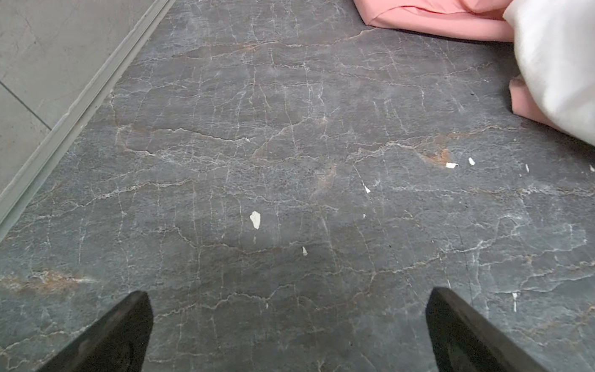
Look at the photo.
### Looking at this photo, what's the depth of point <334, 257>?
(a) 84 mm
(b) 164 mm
b

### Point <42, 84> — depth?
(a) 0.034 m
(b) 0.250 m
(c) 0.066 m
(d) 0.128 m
b

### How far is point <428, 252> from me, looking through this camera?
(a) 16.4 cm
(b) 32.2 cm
a

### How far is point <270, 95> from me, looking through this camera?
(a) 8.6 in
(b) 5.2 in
a

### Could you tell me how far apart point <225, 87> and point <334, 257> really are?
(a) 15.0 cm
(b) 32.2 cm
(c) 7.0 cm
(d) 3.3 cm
a

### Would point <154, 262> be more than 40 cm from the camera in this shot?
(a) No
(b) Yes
a

